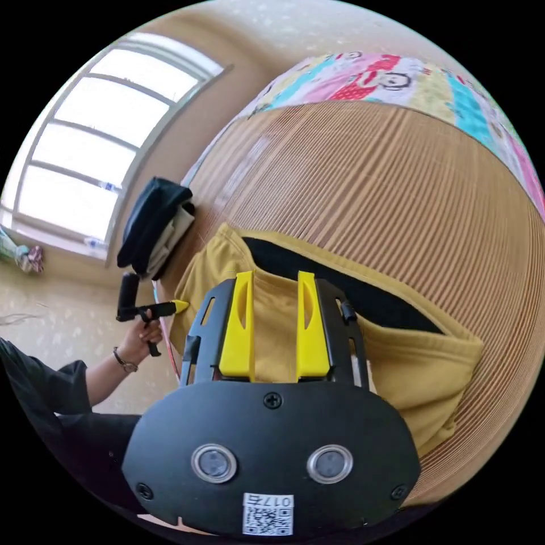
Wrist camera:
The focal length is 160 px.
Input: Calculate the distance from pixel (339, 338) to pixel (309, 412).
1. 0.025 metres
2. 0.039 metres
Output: 2
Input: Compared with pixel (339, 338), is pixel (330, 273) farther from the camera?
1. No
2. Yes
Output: 2
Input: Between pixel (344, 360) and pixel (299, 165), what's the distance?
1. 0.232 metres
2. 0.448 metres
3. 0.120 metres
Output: 1
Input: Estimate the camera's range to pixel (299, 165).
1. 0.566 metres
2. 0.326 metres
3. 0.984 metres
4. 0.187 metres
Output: 4
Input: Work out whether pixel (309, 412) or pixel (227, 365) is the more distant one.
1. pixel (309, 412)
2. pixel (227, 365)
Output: 2
